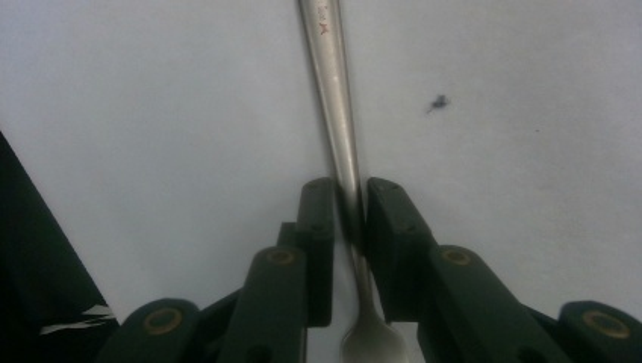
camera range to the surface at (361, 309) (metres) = 0.096
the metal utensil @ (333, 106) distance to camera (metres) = 0.105
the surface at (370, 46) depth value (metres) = 0.107
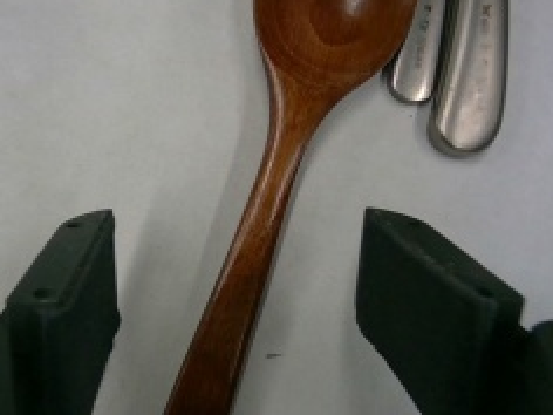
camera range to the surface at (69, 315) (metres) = 0.064
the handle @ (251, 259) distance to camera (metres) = 0.120
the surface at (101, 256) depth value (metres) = 0.082
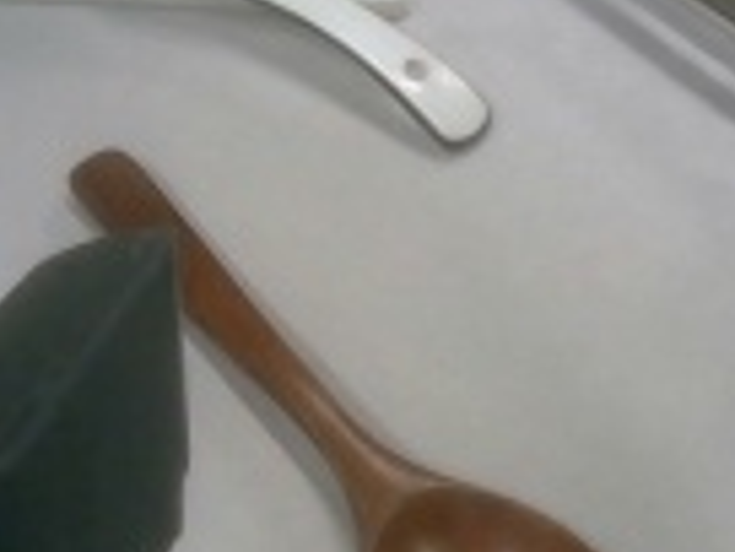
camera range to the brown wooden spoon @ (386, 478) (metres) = 0.219
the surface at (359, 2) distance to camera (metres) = 0.304
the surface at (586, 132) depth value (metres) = 0.275
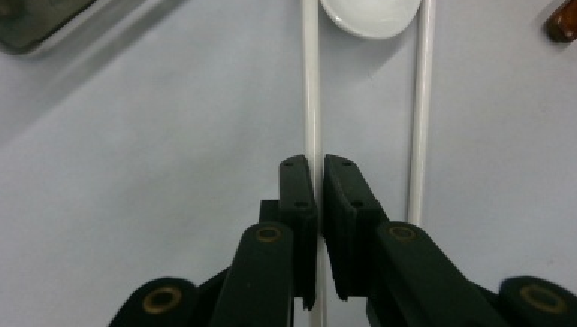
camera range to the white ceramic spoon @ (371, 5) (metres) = 0.143
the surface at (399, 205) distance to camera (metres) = 0.147
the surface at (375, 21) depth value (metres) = 0.140
